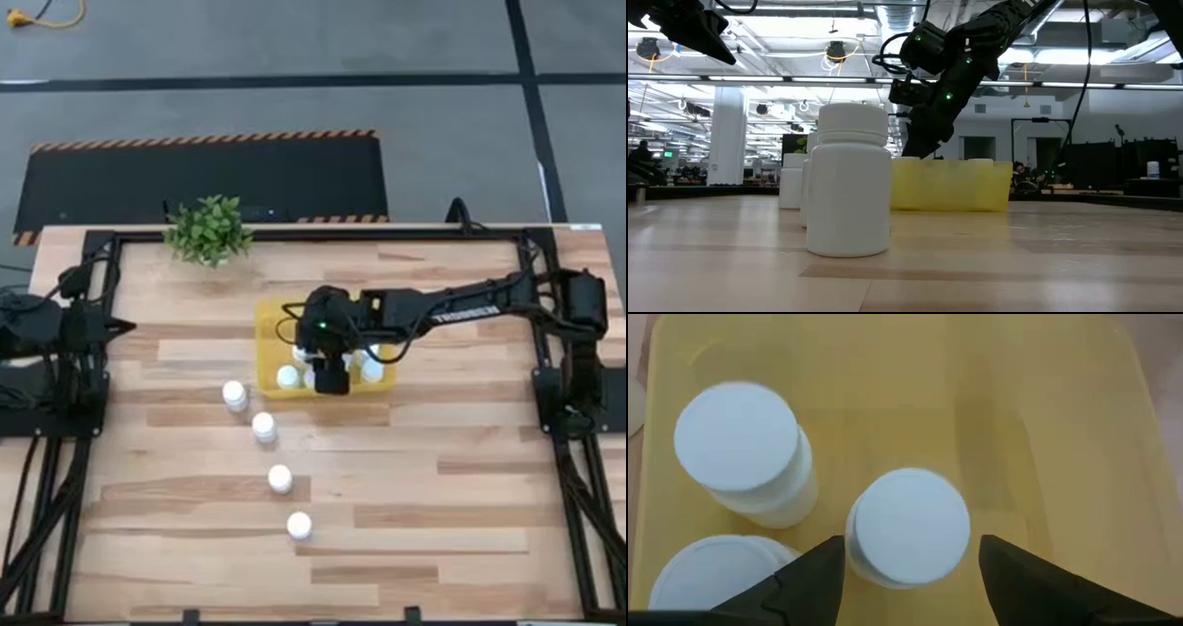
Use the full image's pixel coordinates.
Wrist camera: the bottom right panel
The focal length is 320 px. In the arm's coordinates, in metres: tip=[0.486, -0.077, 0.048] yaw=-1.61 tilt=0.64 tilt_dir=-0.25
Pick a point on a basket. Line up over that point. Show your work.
Basket: at (1039, 432)
Where the gripper would land: (914, 546)
Error right in the image ≈ 0.095 m
Error up in the image ≈ 0.078 m
Image right, in the arm's axes = (cos(yaw), sin(yaw)) = (cos(-1.61), sin(-1.61)) = (-0.039, -0.999)
Image up, in the arm's axes = (-sin(yaw), cos(yaw)) = (0.999, -0.039)
Move = error right × image right + error up × image up = 0.095 × (-0.039, -0.999) + 0.078 × (0.999, -0.039) = (0.074, -0.098) m
Target = tip + move = (0.486, -0.077) + (0.074, -0.098) = (0.560, -0.175) m
Length of the move = √(0.074² + (-0.098)²) = 0.123 m
Already lined up (within 0.02 m)? 0.123 ≥ 0.02, so no
